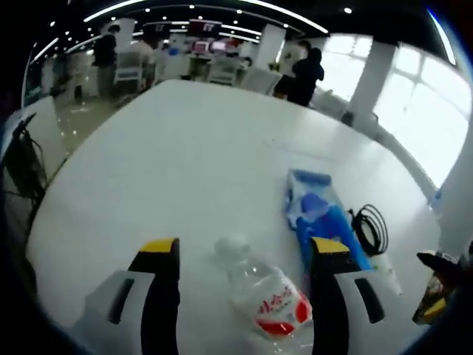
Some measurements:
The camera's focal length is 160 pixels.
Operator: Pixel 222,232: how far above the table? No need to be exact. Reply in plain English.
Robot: It's 0in up.
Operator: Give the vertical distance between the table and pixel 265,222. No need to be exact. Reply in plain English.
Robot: Its height is 0in.
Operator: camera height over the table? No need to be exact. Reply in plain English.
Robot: The camera is at 7in.
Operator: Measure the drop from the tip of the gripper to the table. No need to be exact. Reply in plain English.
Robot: The drop is 2in.
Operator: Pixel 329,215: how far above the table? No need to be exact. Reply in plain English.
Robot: Its height is 2in.
